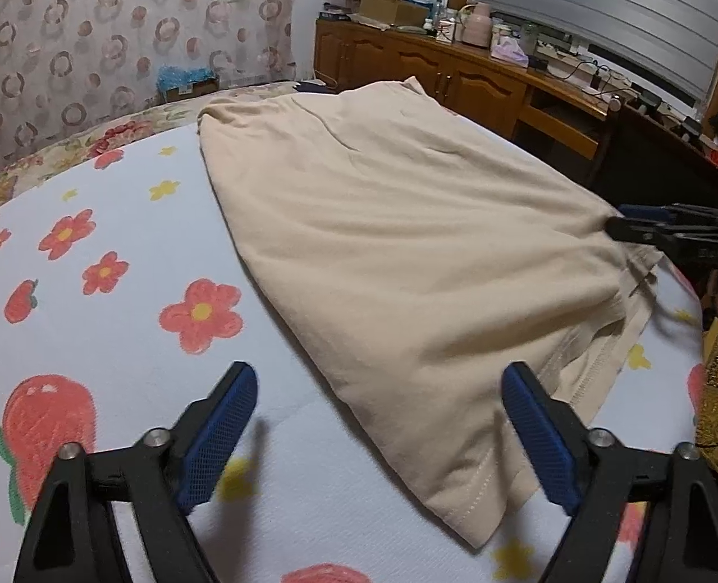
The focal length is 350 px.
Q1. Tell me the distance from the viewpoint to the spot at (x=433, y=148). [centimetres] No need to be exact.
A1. The camera is 24 centimetres from the spot at (x=433, y=148).

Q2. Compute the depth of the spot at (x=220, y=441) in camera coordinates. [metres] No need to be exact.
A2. I'd estimate 0.08 metres.

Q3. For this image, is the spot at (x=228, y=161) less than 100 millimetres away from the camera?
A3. No

